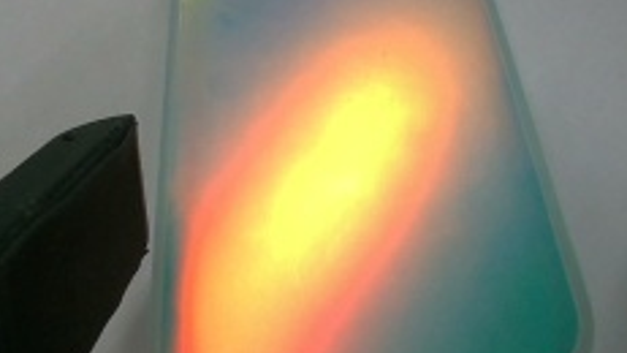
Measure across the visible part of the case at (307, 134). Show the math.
True size ≈ 7.9 cm
Opposite edges: (163, 146), (528, 118)
Size in the image = √((528 − 163)² + (146 − 118)²) = 366 px
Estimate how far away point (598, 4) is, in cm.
14.7
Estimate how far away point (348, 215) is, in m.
0.12
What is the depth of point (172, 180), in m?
0.12
